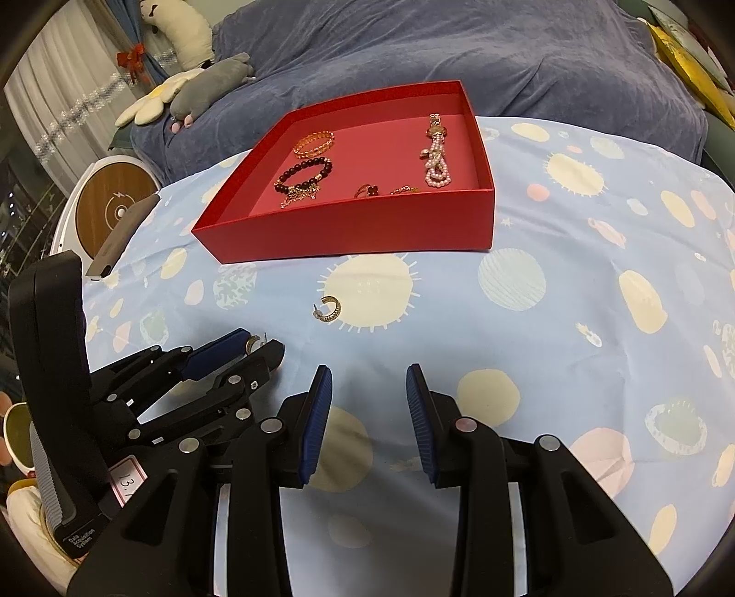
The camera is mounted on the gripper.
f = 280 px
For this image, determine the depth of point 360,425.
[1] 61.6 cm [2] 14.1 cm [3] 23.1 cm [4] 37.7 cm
2
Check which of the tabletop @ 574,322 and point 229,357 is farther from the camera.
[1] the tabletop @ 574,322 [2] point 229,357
2
